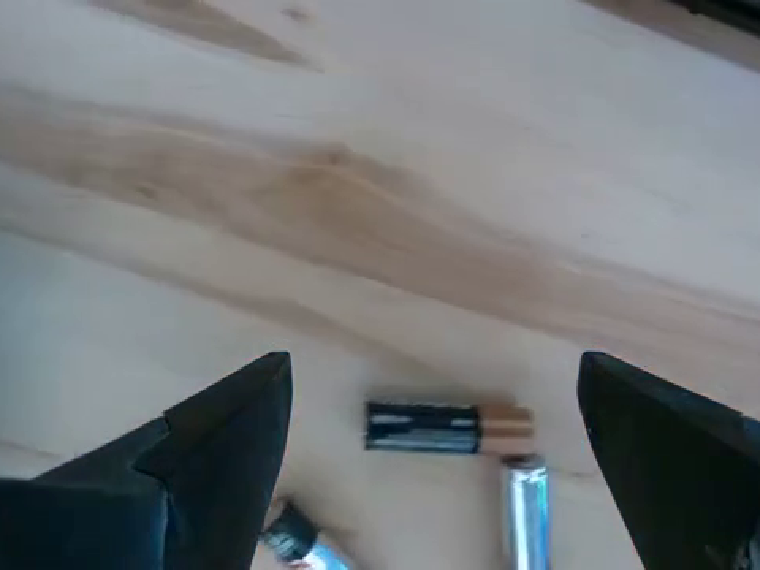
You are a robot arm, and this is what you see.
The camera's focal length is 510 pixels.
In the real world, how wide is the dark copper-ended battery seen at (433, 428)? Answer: 0.5 inches, roughly.
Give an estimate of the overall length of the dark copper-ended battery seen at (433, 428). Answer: I make the dark copper-ended battery seen at (433, 428) about 2.0 inches.
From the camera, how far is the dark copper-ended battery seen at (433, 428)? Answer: Around 5.8 inches.
